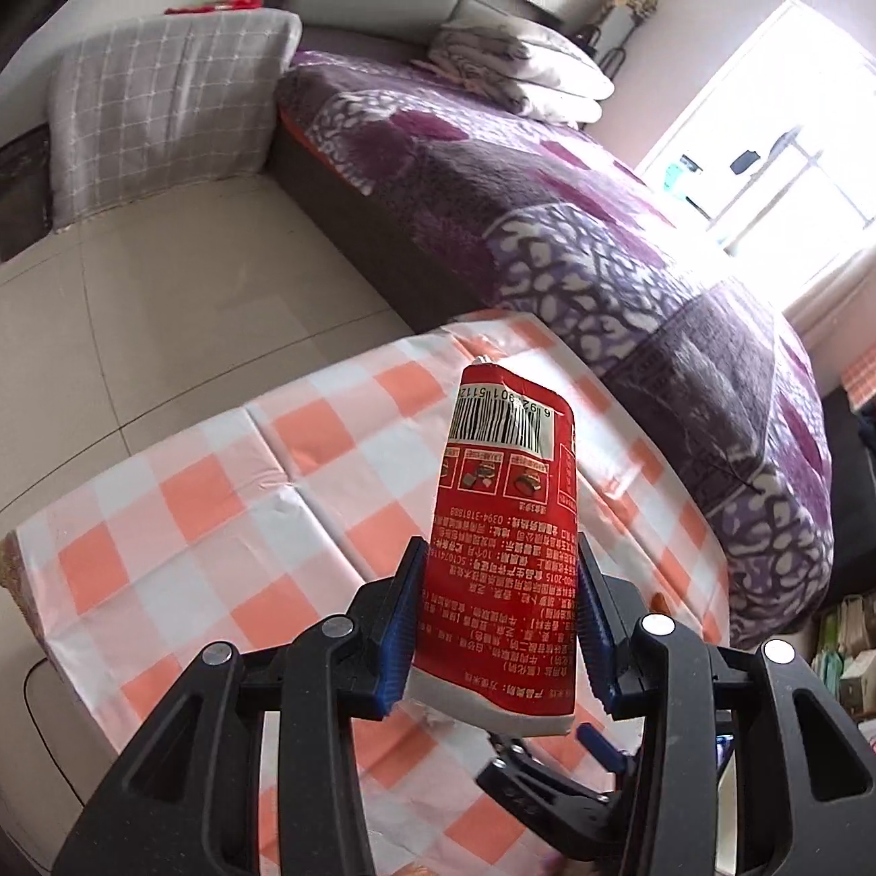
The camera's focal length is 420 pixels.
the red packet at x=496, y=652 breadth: 3.7 cm
